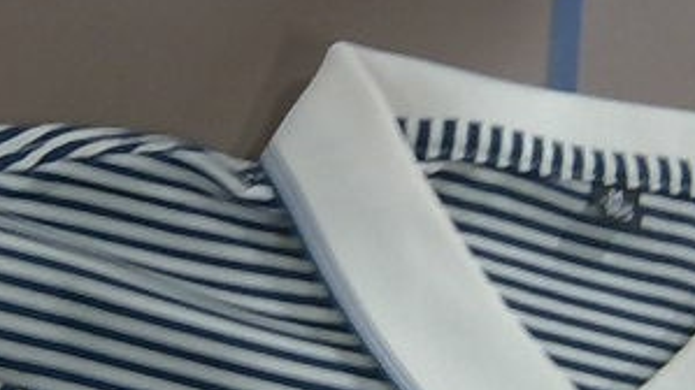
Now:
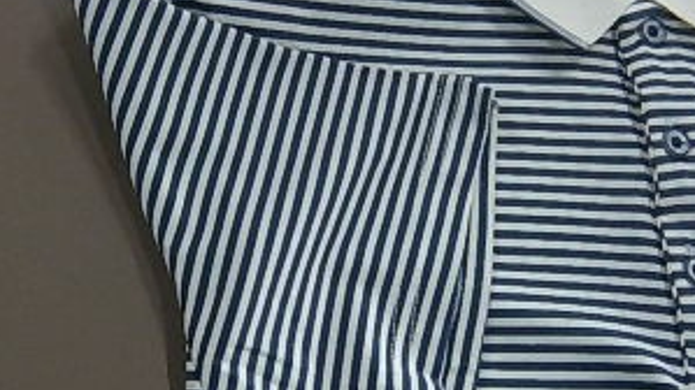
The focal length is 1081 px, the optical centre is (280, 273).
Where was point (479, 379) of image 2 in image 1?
out of view
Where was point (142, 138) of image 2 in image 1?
out of view
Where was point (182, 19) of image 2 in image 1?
out of view
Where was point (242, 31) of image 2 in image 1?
out of view
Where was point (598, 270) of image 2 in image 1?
out of view
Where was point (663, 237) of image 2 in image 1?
out of view
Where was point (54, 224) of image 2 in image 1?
out of view
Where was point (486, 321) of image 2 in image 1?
out of view
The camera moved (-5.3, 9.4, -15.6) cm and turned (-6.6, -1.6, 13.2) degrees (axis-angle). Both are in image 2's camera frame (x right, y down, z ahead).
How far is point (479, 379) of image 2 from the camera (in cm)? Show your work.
Same point in image 1: out of view, so can't triangulate
Depth ≈ 37.7 cm
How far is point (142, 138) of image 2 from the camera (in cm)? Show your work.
Same point in image 1: out of view, so can't triangulate
Depth ≈ 37.7 cm
